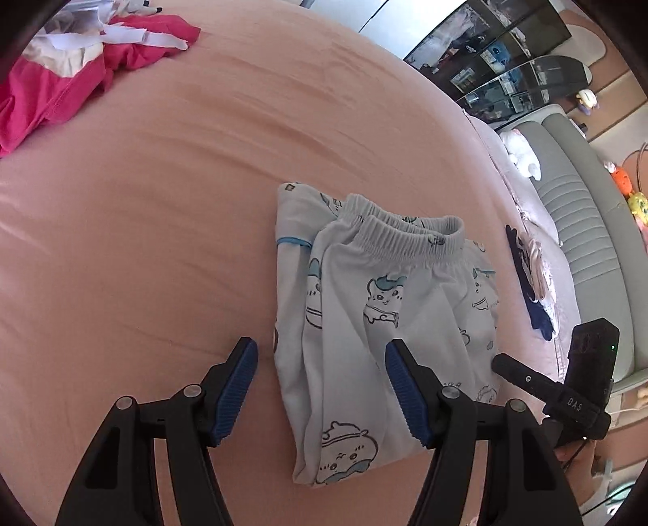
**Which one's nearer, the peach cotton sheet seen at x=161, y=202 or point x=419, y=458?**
peach cotton sheet seen at x=161, y=202

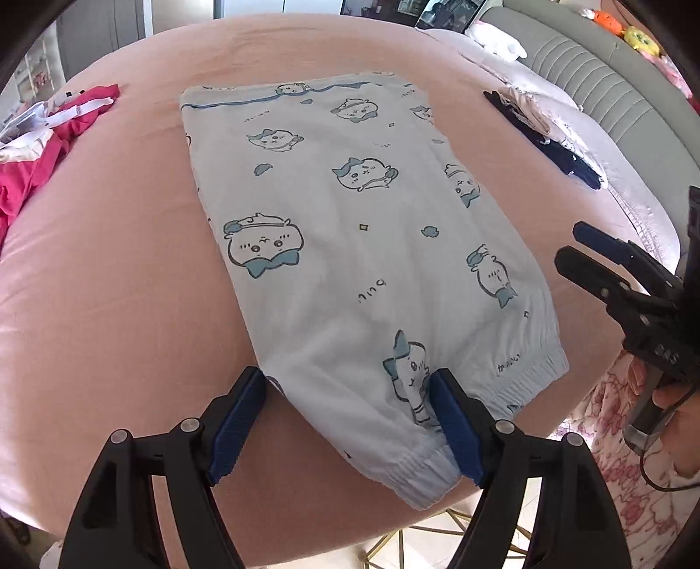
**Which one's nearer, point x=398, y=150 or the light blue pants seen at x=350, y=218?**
light blue pants seen at x=350, y=218

